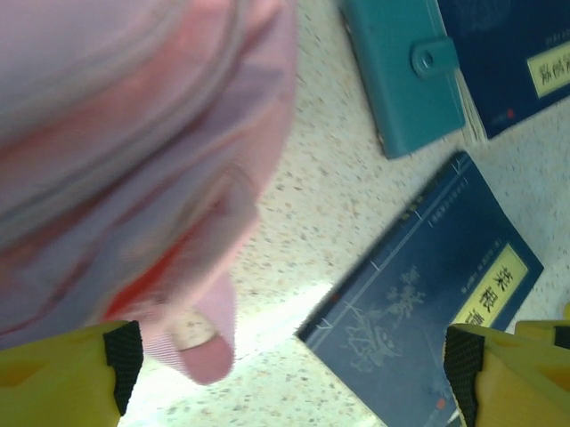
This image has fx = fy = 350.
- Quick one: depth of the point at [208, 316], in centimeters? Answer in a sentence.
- By my estimate, the point at [208, 316] is 19.2 cm from the camera.
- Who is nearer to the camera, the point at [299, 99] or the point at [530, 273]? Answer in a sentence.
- Of the point at [299, 99] and the point at [530, 273], nearest the camera position is the point at [299, 99].
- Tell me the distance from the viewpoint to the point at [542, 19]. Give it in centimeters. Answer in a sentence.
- From where the picture was taken, the point at [542, 19] is about 29.1 cm away.
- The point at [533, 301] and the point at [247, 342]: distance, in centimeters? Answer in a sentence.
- Taking depth into account, the point at [533, 301] and the point at [247, 342] are 26.9 cm apart.
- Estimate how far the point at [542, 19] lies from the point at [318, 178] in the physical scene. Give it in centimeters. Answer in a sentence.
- The point at [542, 19] lies at a distance from the point at [318, 178] of about 25.3 cm.
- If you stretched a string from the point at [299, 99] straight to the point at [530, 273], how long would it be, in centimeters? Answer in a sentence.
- The distance separating the point at [299, 99] and the point at [530, 273] is roughly 24.0 cm.
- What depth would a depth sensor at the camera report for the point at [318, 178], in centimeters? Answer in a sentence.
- The range from the camera to the point at [318, 178] is 22.0 cm.
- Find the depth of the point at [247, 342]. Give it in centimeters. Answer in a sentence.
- The camera depth at the point at [247, 342] is 20.7 cm.
